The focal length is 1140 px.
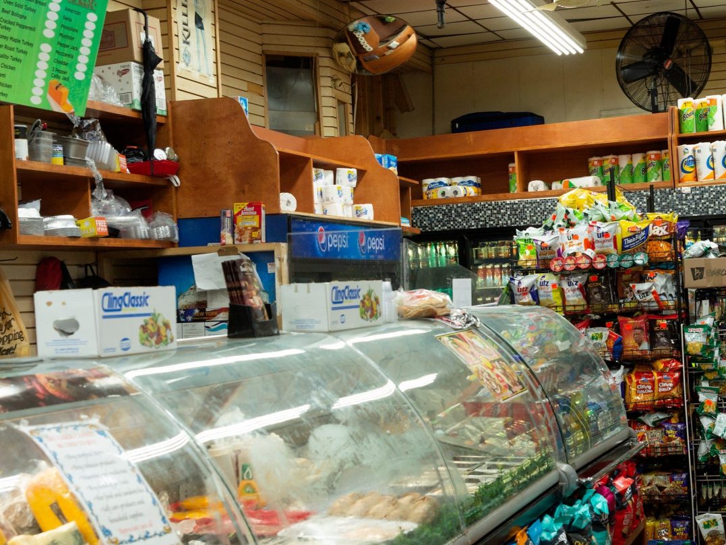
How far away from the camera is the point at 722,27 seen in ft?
41.3

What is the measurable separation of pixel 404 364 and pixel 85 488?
5.29 feet

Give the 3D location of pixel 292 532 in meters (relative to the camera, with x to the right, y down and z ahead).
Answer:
(-0.16, 0.58, 2.52)

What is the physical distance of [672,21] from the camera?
9.25 m

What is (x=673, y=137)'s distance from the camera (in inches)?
396

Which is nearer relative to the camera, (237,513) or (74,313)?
(237,513)

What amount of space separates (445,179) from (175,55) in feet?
13.5

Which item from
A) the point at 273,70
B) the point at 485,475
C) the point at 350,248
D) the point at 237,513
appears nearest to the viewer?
the point at 237,513

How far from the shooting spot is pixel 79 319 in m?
2.78

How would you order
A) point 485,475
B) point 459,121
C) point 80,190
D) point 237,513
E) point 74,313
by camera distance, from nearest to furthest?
point 237,513 → point 74,313 → point 485,475 → point 80,190 → point 459,121

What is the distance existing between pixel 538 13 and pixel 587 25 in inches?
101

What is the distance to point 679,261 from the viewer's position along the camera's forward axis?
6.67m

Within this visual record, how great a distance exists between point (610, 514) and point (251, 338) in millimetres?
1974

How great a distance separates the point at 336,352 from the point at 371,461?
16.7 inches

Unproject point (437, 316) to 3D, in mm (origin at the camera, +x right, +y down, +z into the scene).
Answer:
(289, 168, 4351)

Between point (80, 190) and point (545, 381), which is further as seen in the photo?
point (80, 190)

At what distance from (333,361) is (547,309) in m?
2.83

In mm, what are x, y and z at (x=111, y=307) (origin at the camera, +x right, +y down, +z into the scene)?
(-607, 86, 2816)

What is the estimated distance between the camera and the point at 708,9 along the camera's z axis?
1204 centimetres

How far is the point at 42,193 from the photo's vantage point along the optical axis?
6.50m

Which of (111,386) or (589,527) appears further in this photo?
(589,527)

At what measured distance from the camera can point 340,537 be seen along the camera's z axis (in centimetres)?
261

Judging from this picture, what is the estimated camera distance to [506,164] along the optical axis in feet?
39.0
